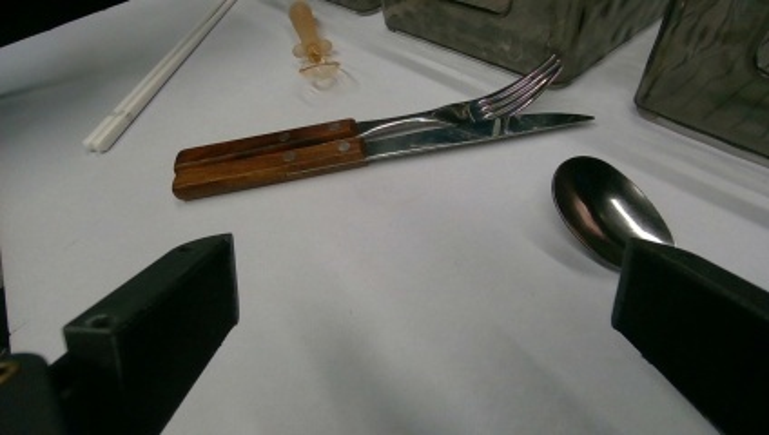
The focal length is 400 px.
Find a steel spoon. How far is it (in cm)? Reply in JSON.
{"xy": [606, 207], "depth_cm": 13.4}
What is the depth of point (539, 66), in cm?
20.0
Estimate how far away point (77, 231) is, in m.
0.200
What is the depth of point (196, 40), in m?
0.335
